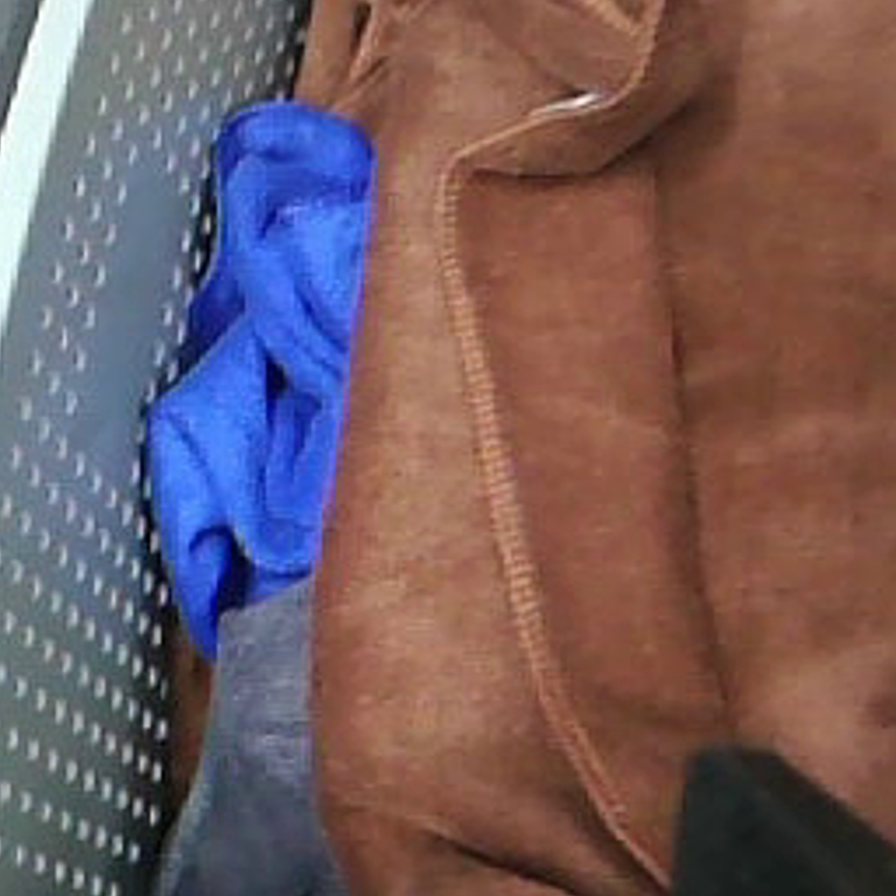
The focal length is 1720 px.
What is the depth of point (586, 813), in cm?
31.6
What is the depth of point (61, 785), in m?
0.36
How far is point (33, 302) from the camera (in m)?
0.35
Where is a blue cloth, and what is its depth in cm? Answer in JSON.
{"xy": [243, 442], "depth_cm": 39.7}
